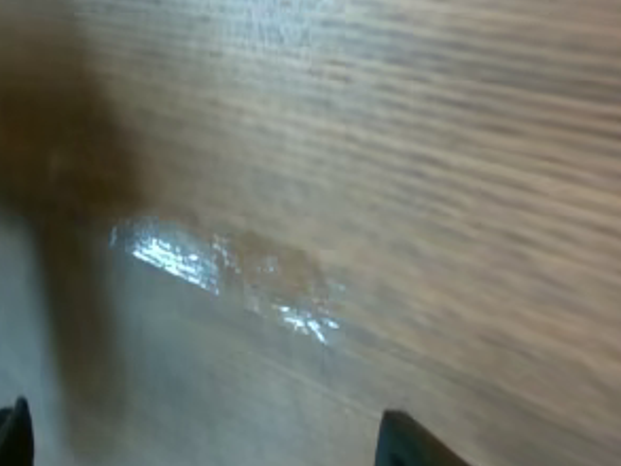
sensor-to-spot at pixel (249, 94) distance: 13.9 cm
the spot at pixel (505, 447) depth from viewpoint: 13.3 cm
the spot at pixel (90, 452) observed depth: 19.4 cm
